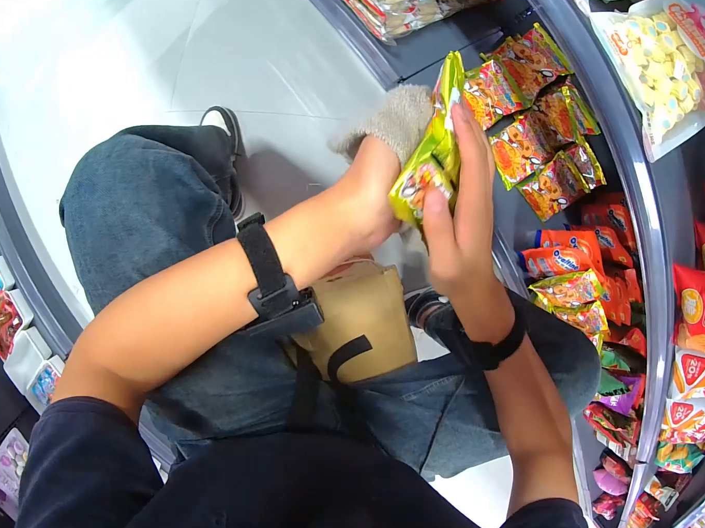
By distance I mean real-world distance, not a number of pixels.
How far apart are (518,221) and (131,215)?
0.729 m

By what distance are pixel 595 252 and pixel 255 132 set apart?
830 mm

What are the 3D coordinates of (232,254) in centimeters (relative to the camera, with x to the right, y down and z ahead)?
(-8.4, -0.6, 21.2)

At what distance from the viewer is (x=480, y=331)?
277mm

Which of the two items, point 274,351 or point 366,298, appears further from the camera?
point 366,298

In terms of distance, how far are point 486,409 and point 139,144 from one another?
0.488m

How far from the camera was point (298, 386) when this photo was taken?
1.361 ft

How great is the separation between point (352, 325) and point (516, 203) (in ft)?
1.538

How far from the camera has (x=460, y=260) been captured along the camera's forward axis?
242 millimetres

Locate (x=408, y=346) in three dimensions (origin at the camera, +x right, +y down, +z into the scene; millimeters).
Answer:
(98, 145, 536)

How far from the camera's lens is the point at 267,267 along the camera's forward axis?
0.712 ft

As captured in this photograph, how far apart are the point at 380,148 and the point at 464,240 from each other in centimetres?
9.7

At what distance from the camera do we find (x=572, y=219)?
0.668 metres

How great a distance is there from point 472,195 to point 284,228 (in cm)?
14.3

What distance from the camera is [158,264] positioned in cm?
22.3

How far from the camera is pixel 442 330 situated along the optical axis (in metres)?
0.350

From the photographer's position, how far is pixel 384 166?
8.34 inches

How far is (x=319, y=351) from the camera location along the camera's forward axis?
0.506 metres

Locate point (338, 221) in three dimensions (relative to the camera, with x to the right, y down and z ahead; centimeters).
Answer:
(-1.0, -2.9, 21.7)

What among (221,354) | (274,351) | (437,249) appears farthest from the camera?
(274,351)

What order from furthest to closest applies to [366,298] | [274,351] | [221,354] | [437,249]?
1. [366,298]
2. [274,351]
3. [221,354]
4. [437,249]
